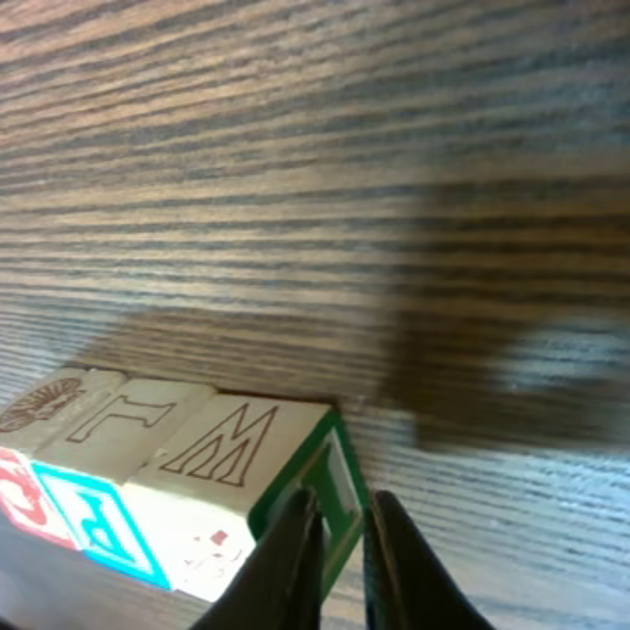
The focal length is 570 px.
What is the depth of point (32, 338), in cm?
15.5
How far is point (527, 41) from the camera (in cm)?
6.3
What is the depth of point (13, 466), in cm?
12.2
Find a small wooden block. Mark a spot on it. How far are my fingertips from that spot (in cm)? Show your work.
Where the fingertips would meet: pixel (338, 520), depth ~ 9.5 cm
Small wooden block: pixel (0, 443), depth ~ 12.2 cm
Ahead = object depth - fingertip depth = 12.2 - 9.5 = 2.7 cm
Right of the fingertips ~ -7.4 cm
Down from the fingertips ~ -0.6 cm
Straight-line distance = sqrt(ahead**2 + right**2 + down**2) = sqrt(2.7**2 + (-7.4)**2 + (-0.6)**2) = 7.9 cm
